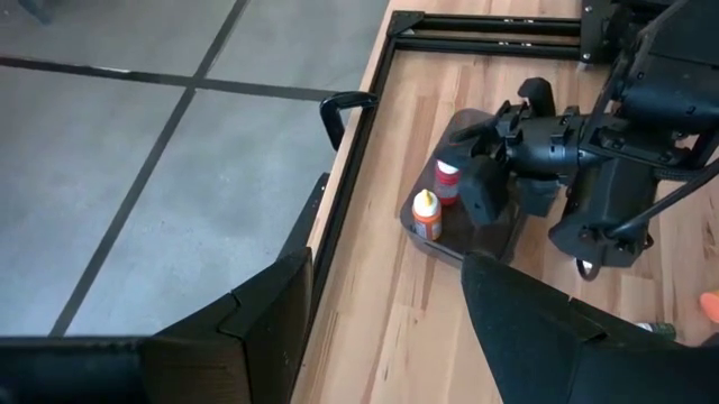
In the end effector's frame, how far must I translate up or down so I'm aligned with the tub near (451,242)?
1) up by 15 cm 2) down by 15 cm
2

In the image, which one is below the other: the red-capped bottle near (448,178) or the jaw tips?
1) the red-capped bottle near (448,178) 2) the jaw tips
2

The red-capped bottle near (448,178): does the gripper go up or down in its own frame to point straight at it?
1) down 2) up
1

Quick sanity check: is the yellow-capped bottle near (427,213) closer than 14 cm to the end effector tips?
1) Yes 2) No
2

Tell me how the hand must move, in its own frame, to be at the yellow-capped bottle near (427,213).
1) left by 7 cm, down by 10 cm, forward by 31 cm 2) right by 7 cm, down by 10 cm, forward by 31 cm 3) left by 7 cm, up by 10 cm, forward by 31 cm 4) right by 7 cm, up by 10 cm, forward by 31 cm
2

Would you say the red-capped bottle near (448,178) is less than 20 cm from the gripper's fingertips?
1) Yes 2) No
2

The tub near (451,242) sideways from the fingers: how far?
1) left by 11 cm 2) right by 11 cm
2

